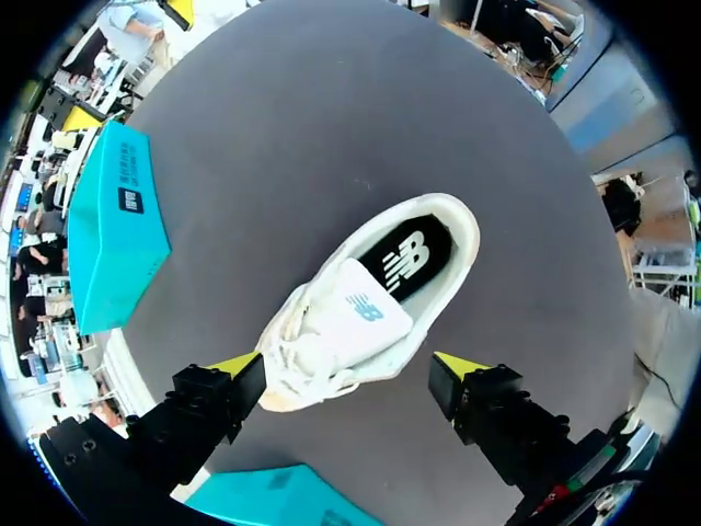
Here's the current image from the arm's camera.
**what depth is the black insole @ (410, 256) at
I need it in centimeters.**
Approx. 20.3 cm

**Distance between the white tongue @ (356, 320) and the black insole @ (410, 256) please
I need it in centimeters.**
Approx. 8.2 cm

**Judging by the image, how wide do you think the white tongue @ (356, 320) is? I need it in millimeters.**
Approx. 60 mm

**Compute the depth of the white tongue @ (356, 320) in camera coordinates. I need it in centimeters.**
Approx. 15.7 cm

